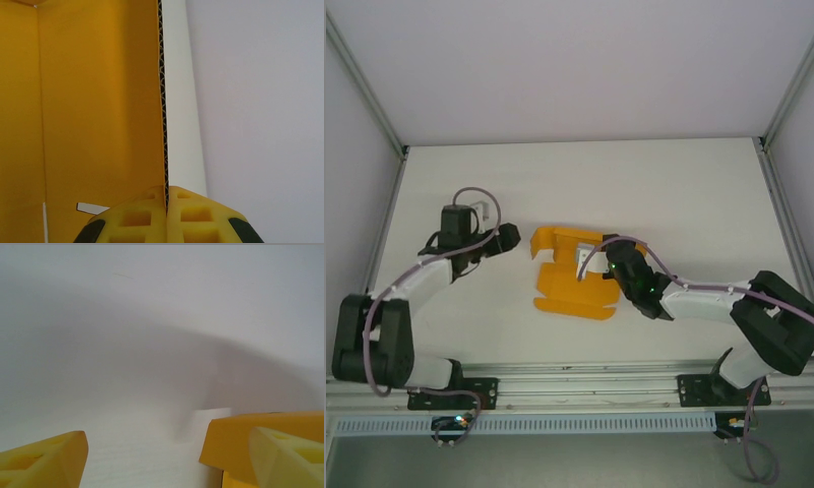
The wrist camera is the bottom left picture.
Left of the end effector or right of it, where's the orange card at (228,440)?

Right

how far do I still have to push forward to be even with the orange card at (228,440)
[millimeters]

57 millimeters

